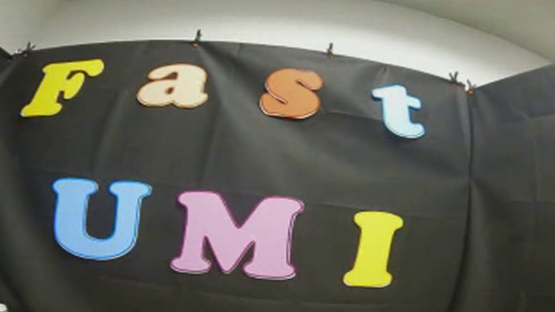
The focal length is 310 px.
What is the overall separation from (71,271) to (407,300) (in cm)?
104.3

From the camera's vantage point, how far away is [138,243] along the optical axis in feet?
2.442

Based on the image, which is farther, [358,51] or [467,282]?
[358,51]

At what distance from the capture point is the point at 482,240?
76.3 centimetres

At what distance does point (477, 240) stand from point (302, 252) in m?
0.579

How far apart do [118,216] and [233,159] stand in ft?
1.234

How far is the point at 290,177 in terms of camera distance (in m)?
0.824

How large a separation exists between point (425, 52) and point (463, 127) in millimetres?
377

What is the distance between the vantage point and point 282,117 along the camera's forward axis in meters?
0.882

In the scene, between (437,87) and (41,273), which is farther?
(437,87)

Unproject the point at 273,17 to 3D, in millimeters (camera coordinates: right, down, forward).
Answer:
(-10, -636, 1066)

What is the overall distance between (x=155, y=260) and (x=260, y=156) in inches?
16.96

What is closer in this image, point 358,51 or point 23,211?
point 23,211

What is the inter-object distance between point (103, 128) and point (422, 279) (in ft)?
3.690

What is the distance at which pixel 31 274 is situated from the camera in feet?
2.239

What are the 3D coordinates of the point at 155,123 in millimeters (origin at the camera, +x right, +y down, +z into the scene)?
(-356, -127, 854)

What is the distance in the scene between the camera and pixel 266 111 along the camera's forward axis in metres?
0.884

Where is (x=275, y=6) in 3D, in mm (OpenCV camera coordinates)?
(-2, -725, 1096)

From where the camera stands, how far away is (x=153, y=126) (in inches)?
33.50

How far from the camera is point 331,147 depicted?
0.863m

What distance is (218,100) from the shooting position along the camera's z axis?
0.881 meters
